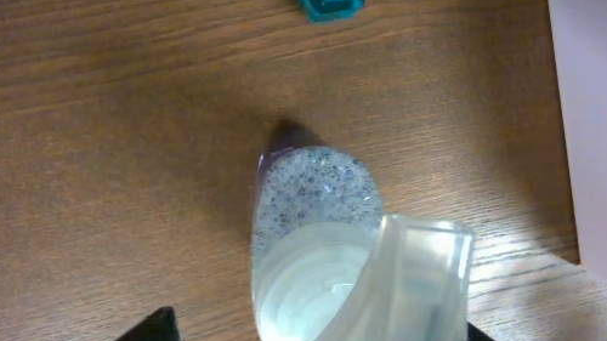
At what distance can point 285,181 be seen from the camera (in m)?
0.123

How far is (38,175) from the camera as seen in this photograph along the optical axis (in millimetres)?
210

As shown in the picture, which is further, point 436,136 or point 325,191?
point 436,136

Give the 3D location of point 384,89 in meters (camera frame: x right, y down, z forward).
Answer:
(0.044, -0.045, 0.219)

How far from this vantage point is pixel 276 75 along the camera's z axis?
213mm

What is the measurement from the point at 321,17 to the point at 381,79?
0.161ft

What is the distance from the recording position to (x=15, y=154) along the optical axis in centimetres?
20.8

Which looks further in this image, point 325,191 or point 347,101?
point 347,101

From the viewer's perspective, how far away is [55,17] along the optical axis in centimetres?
19.9

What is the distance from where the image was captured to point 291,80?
21.4 centimetres

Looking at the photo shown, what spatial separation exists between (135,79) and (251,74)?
6.0cm

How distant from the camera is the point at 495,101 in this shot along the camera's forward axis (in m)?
0.225

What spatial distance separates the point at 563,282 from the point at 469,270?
0.225 feet

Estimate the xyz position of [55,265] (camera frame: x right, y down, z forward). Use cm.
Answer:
(-13.9, 5.3, 21.8)

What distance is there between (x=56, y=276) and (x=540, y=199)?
11.32 inches

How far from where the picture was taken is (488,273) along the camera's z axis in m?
0.242

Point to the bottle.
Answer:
[317,236]
